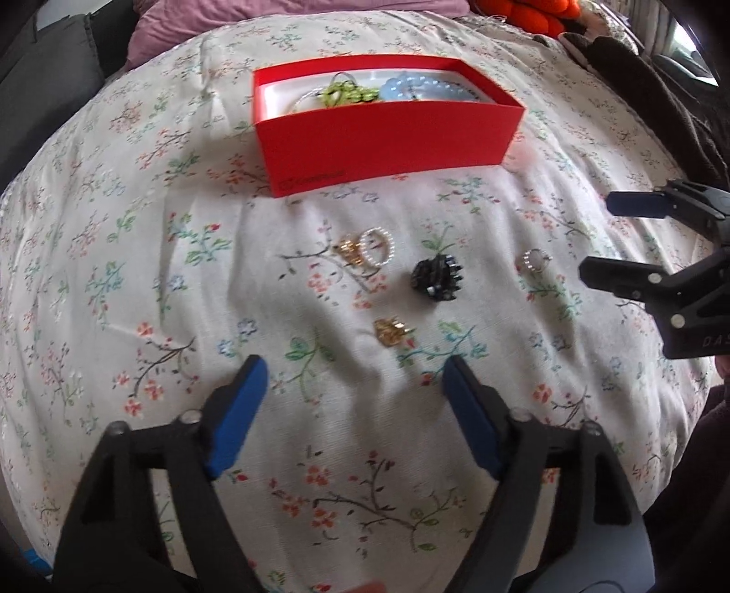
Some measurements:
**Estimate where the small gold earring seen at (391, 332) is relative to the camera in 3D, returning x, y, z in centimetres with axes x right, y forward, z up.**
(1.8, 13.1, -2.1)

